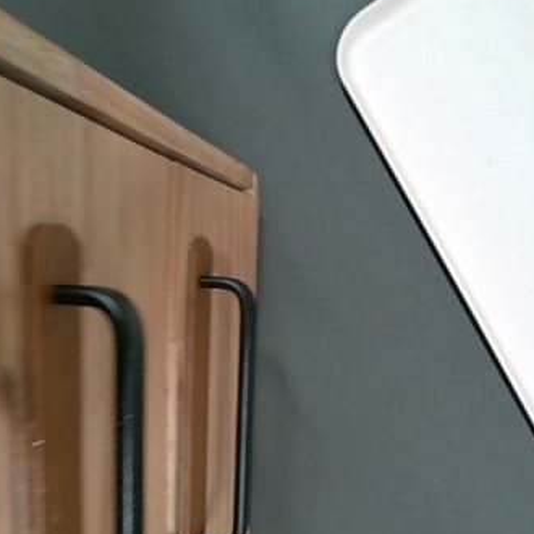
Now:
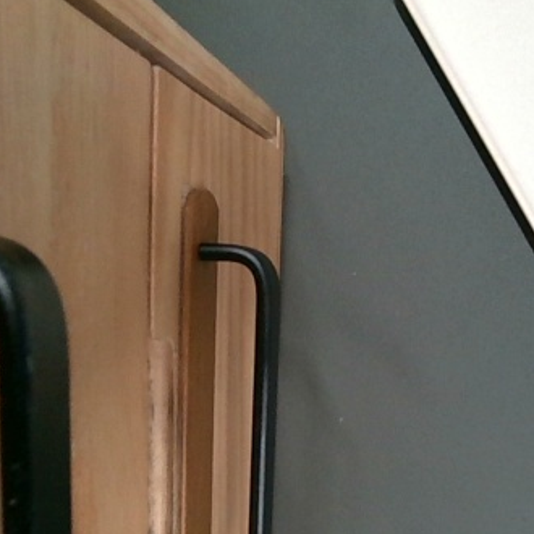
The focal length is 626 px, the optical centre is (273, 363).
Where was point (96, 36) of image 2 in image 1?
[141, 154]
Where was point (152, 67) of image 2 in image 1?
[171, 162]
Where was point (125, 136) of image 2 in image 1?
[156, 211]
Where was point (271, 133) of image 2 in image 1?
[249, 187]
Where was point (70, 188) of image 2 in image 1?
[127, 249]
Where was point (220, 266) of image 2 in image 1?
[214, 292]
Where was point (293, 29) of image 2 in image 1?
[266, 106]
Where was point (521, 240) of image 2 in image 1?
[437, 268]
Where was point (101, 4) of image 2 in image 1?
[144, 134]
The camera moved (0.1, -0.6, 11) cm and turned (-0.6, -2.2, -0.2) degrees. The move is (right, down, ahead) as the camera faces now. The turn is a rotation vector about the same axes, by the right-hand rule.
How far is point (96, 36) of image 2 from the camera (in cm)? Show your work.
In image 1: (141, 154)
Lens distortion: small
Corrected for the turn = (141, 154) rotated by (0.6, 2.2, 0.2) degrees = (166, 148)
Disparity in y = 148 - 36 = 112 px
Pixels from centre = 148 - 363 = -215 px
Depth = (focal length * move down - pixels from centre * move ahead) / disparity = (626 * (-0.6) - (-215) * 11) / 112 = (-375.6 - (-2365)) / 112 = 1989.4 / 112 = 17.8 cm
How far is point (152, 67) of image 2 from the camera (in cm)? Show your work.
In image 1: (171, 162)
Lens distortion: small
Corrected for the turn = (171, 162) rotated by (0.6, 2.2, 0.2) degrees = (196, 156)
Disparity in y = 156 - 67 = 89 px
Pixels from centre = 156 - 363 = -207 px
Depth = (focal length * move down - pixels from centre * move ahead) / disparity = (626 * (-0.6) - (-207) * 11) / 89 = (-375.6 - (-2277)) / 89 = 1901.4 / 89 = 21.4 cm
